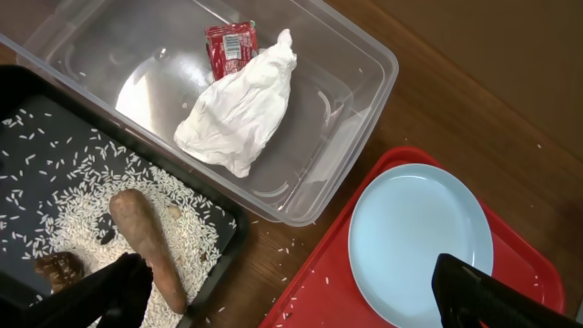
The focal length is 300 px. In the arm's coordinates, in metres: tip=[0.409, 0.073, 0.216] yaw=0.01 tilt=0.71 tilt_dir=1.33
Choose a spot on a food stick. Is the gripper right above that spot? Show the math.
Food stick: pixel (146, 241)
Spot straight below the gripper: (244, 243)
Offset right in the picture ~ -0.090 m
Offset up in the picture ~ 0.001 m
Picture right, in the arm's axes = (cos(yaw), sin(yaw)) = (cos(0.01), sin(0.01)) = (1.000, 0.010)
Picture up, in the arm's axes = (-sin(yaw), cos(yaw)) = (-0.010, 1.000)
Move = offset right * picture right + offset up * picture up = -0.090 * (1.000, 0.010) + 0.001 * (-0.010, 1.000) = (-0.090, 0.000) m
Goal = tip + move = (0.409, 0.073) + (-0.090, 0.000) = (0.319, 0.073) m
Length of the move = sqrt((-0.090)**2 + 0.000**2) = 0.090 m
Lined up (within 0.02 m)? 0.090 >= 0.02, so no
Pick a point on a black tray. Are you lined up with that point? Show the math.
Black tray: pixel (228, 227)
Spot straight below the gripper: (244, 243)
Offset right in the picture ~ -0.018 m
Offset up in the picture ~ 0.016 m
Picture right, in the arm's axes = (cos(yaw), sin(yaw)) = (cos(0.01), sin(0.01)) = (1.000, 0.010)
Picture up, in the arm's axes = (-sin(yaw), cos(yaw)) = (-0.010, 1.000)
Move = offset right * picture right + offset up * picture up = -0.018 * (1.000, 0.010) + 0.016 * (-0.010, 1.000) = (-0.018, 0.016) m
Goal = tip + move = (0.409, 0.073) + (-0.018, 0.016) = (0.391, 0.089) m
Length of the move = sqrt((-0.018)**2 + 0.016**2) = 0.024 m
Lined up (within 0.02 m)? 0.024 >= 0.02, so no
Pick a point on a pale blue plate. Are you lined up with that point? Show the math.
Pale blue plate: pixel (419, 241)
Spot straight below the gripper: (244, 243)
Offset right in the picture ~ 0.205 m
Offset up in the picture ~ 0.002 m
Picture right, in the arm's axes = (cos(yaw), sin(yaw)) = (cos(0.01), sin(0.01)) = (1.000, 0.010)
Picture up, in the arm's axes = (-sin(yaw), cos(yaw)) = (-0.010, 1.000)
Move = offset right * picture right + offset up * picture up = 0.205 * (1.000, 0.010) + 0.002 * (-0.010, 1.000) = (0.205, 0.004) m
Goal = tip + move = (0.409, 0.073) + (0.205, 0.004) = (0.614, 0.077) m
Length of the move = sqrt(0.205**2 + 0.004**2) = 0.205 m
Lined up (within 0.02 m)? 0.205 >= 0.02, so no
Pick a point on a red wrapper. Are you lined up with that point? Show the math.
Red wrapper: pixel (230, 41)
Spot straight below the gripper: (244, 243)
Offset right in the picture ~ -0.027 m
Offset up in the picture ~ 0.211 m
Picture right, in the arm's axes = (cos(yaw), sin(yaw)) = (cos(0.01), sin(0.01)) = (1.000, 0.010)
Picture up, in the arm's axes = (-sin(yaw), cos(yaw)) = (-0.010, 1.000)
Move = offset right * picture right + offset up * picture up = -0.027 * (1.000, 0.010) + 0.211 * (-0.010, 1.000) = (-0.029, 0.211) m
Goal = tip + move = (0.409, 0.073) + (-0.029, 0.211) = (0.380, 0.284) m
Length of the move = sqrt((-0.029)**2 + 0.211**2) = 0.213 m
Lined up (within 0.02 m)? 0.213 >= 0.02, so no
